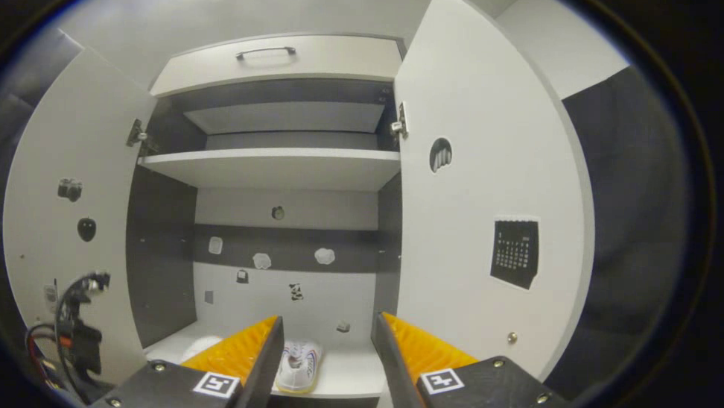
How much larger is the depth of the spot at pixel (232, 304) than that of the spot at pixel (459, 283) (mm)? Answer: Approximately 337 millimeters
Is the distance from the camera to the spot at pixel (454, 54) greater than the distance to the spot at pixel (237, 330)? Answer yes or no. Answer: No
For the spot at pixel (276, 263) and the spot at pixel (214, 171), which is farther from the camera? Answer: The spot at pixel (276, 263)
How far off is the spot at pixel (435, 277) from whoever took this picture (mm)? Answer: Approximately 211 millimeters
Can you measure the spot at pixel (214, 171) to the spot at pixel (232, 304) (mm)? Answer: Approximately 397 millimeters
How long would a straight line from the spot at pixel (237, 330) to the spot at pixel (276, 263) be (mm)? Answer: Approximately 251 millimeters
